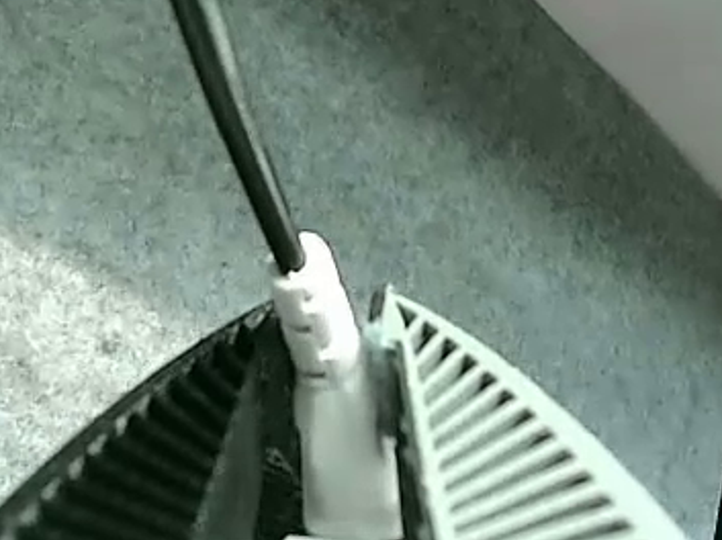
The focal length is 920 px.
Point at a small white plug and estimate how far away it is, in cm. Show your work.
Position in the image: (348, 461)
Opposite edges: (294, 394), (377, 382)
Size in pixels = √((377 - 294)² + (394 - 382)²) = 84 px
True size ≈ 1.1 cm
Depth = focal length · true size / size in pixels = 920 · 1.1 / 84 = 12.0 cm
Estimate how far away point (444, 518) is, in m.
0.091
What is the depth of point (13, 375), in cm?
31.8
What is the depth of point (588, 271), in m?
0.542
